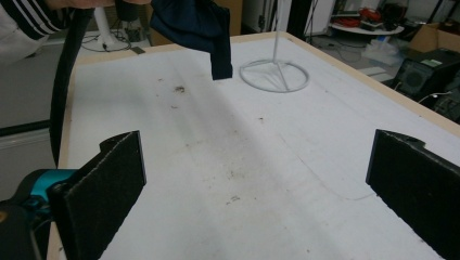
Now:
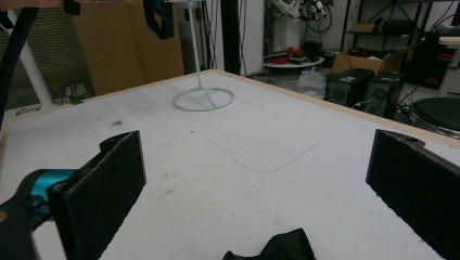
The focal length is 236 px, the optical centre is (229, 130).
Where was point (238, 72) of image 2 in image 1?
[302, 32]
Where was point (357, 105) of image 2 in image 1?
[432, 96]
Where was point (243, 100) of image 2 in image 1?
[320, 85]
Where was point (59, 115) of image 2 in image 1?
[121, 65]
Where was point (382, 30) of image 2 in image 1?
out of view
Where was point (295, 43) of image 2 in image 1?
[373, 4]
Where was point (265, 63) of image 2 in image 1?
[331, 23]
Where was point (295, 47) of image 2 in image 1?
[372, 8]
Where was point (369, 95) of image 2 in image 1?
[452, 87]
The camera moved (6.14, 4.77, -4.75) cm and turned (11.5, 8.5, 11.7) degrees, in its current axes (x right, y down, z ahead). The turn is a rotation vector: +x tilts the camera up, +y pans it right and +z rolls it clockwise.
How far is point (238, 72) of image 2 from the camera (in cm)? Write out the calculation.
Same point in image 1: (302, 32)
Lens distortion: small
Without the rotation = (302, 32) rotated by (-11.5, -8.5, -11.7) degrees = (247, 78)
Parallax in x = 247 - 238 = 9 px, too small to triangulate
Depth: about 160.0 cm
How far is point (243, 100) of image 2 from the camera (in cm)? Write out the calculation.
Same point in image 1: (320, 85)
Lens distortion: small
Without the rotation = (320, 85) rotated by (-11.5, -8.5, -11.7) degrees = (275, 121)
Parallax in x = 275 - 243 = 32 px
Pixels from centre = 275 - 229 = 46 px
Depth = (focal length * move right - pixels from centre * move ahead) / parallax = (236 * 6.14 - 46 * (-4.75)) / 32 = (1449.04 - (-218.5)) / 32 = 1667.54 / 32 = 52.1 cm
